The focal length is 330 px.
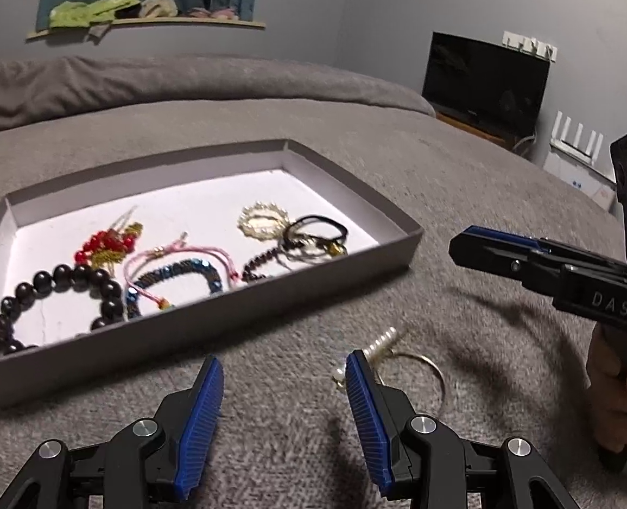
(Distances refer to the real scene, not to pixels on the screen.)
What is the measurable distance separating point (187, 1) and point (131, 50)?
874 mm

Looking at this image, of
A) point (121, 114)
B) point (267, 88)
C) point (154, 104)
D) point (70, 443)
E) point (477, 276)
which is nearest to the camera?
point (70, 443)

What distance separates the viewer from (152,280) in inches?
7.51

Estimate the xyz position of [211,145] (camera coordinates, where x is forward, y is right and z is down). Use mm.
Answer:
(303, -96, -107)

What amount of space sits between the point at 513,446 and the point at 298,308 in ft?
0.470

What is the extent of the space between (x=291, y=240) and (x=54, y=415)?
0.196m

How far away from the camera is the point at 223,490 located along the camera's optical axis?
10.0 cm

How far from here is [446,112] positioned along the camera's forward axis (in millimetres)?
1689

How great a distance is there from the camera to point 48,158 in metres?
0.363

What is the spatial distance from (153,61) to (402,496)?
958 millimetres

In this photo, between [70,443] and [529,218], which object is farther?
[529,218]

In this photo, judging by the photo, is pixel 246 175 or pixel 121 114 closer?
pixel 246 175

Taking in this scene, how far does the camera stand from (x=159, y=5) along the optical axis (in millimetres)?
1633

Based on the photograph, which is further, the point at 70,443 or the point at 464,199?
the point at 464,199

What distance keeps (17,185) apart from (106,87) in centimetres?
45.4

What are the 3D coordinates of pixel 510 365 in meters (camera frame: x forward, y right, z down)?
(0.178, 0.127, 0.067)

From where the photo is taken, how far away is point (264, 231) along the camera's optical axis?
10.01 inches

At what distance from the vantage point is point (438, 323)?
0.204 meters

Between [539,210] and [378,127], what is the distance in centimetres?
39.4

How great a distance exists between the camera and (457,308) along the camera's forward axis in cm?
21.8

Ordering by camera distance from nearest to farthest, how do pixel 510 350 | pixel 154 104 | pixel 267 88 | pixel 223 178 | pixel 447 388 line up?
pixel 447 388
pixel 510 350
pixel 223 178
pixel 154 104
pixel 267 88

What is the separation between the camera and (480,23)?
1442 millimetres

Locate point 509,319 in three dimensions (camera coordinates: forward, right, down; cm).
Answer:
(21.3, 14.6, 4.5)
